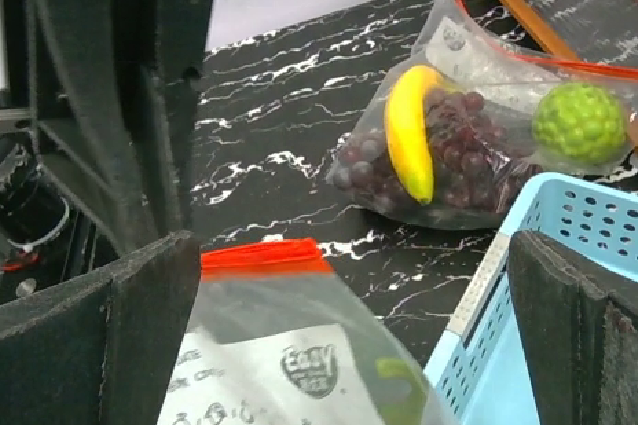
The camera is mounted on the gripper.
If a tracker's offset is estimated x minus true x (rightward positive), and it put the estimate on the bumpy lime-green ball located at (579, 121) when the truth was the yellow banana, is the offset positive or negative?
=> positive
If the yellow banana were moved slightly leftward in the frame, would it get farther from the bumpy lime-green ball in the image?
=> yes
